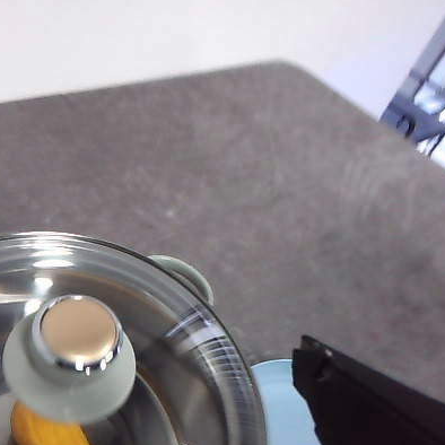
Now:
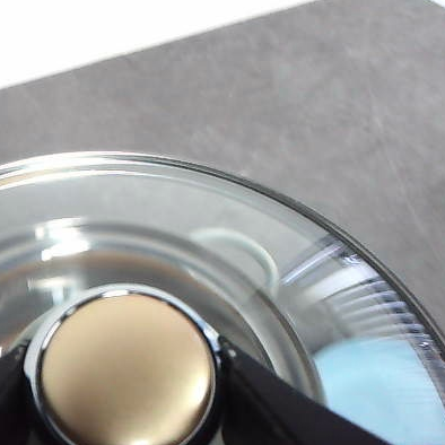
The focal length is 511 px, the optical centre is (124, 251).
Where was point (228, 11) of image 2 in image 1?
[156, 68]
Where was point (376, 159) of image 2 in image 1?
[279, 209]
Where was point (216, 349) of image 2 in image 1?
moved
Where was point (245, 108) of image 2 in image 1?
[171, 155]
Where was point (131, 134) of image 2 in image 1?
[70, 168]
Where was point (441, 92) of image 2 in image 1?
[328, 157]
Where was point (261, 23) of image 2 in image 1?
[184, 82]
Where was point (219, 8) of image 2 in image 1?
[149, 64]
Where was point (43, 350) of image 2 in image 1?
moved
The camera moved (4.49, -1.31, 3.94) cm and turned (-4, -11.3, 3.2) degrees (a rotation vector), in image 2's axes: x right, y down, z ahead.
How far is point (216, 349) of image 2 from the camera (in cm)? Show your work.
Match in image 1: it moved, so can't triangulate
Depth by eye ≈ 11.6 cm
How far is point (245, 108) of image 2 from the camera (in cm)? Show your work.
Match in image 1: (171, 155)
Lens distortion: small
Corrected for the turn = (171, 155) rotated by (4, 11.3, -3.2) degrees = (271, 107)
Disparity in x = 271 - 245 = 26 px
Pixels from centre = 271 - 124 = 147 px
Depth = (focal length · move right - pixels from centre · move ahead) / disparity = (511 · 4.49 - 147 · 3.94) / 26 = (2294.39 - 579.18) / 26 = 1715.21 / 26 = 66.0 cm
